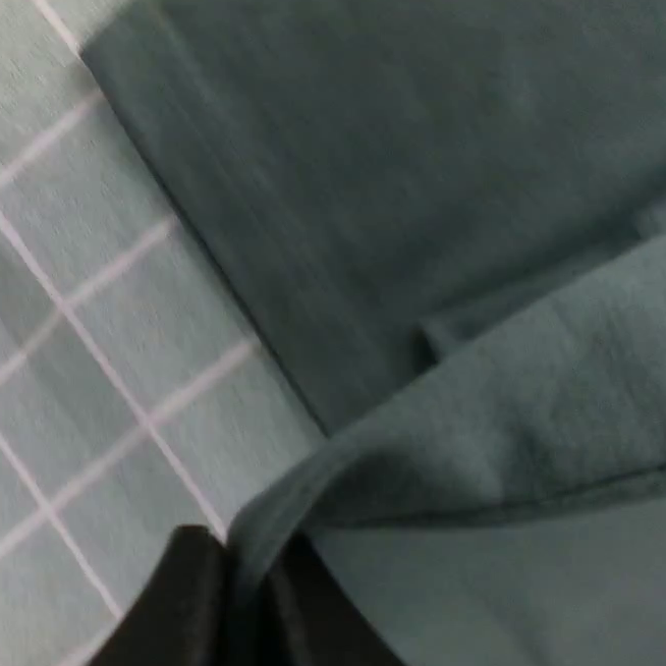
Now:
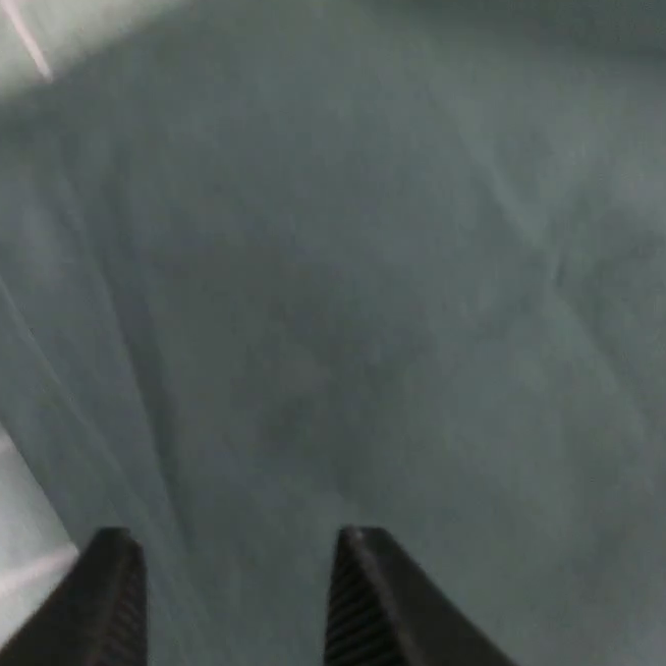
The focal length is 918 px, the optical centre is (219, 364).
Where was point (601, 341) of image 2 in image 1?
out of view
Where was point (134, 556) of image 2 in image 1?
on the gripper
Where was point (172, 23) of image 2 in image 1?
out of view
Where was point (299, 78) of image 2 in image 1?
out of view
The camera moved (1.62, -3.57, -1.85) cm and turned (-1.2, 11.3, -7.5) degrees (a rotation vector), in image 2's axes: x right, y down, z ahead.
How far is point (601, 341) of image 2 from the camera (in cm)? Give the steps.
In image 1: out of view, so can't triangulate
Estimated depth ≈ 24.1 cm
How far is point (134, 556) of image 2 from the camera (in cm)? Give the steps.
In image 1: it moves with the camera, so can't triangulate
Estimated depth ≈ 10.6 cm
